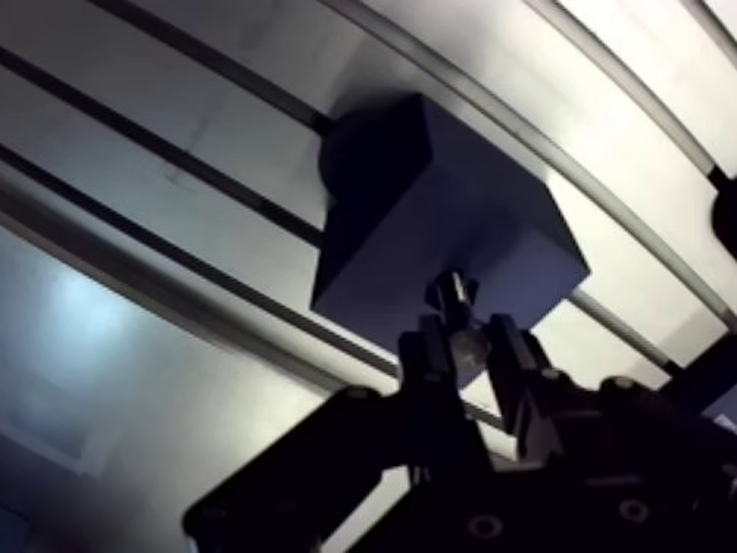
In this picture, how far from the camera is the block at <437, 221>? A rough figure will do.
Close to 7 in.
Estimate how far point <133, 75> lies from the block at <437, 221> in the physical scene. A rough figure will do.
roughly 6 in
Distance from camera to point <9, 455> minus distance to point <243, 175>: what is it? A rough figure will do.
5 in behind.
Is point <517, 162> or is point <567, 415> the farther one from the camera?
Probably point <517, 162>.
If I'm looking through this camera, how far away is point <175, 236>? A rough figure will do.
11 in or so.
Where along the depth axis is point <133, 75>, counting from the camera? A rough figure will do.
About 9 in.
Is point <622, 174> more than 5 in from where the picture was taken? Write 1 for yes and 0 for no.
1
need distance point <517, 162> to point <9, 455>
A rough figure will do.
Estimated: 17 in.
